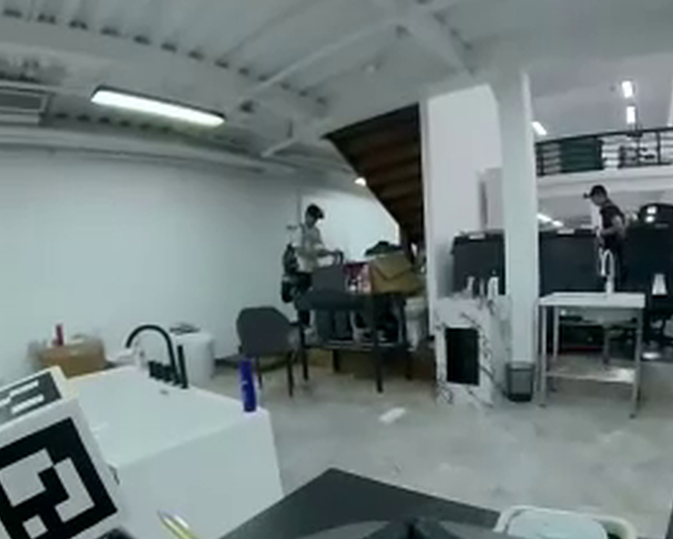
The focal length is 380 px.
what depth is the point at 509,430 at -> 7.3 feet
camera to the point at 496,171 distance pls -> 15.0 feet
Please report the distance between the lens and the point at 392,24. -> 8.5 feet
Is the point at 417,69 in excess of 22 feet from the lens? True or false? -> False
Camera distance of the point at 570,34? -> 8.7 feet
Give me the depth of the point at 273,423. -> 9.5 feet
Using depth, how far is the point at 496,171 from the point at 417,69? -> 5.7 feet
